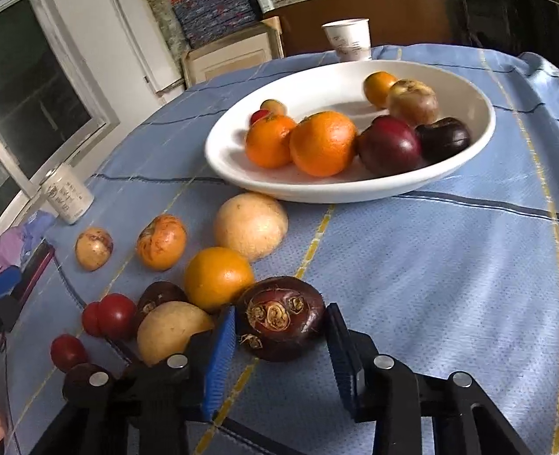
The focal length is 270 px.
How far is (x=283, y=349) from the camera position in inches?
4.20

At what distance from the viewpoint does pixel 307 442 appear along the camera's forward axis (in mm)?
89

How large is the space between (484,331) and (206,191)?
237 millimetres

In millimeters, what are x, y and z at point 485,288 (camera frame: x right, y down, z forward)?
(106, 29, 107)

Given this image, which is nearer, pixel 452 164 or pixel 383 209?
pixel 452 164

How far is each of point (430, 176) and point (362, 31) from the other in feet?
1.15

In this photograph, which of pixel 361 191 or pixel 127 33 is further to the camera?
pixel 127 33

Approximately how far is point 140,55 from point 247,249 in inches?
64.30

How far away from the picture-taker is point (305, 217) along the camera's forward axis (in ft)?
0.60

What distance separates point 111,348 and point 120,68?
155.7cm

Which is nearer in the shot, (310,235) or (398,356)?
(398,356)

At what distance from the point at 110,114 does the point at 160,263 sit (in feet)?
4.79

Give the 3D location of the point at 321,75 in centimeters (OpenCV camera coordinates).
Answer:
(5.2, -19.2, 30.2)

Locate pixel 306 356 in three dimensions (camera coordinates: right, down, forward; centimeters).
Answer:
(1.3, 6.2, 11.9)

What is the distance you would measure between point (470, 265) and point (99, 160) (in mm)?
1516

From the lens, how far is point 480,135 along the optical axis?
0.13 meters

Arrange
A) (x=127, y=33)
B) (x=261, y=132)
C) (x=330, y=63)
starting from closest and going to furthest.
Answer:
(x=261, y=132) → (x=330, y=63) → (x=127, y=33)

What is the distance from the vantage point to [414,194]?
164 millimetres

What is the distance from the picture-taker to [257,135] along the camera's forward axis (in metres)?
0.20

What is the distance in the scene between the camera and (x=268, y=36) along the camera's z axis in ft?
3.56

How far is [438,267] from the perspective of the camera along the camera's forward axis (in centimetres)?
12.6

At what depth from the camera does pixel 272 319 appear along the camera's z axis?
109 millimetres

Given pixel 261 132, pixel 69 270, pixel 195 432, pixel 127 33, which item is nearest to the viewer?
pixel 195 432
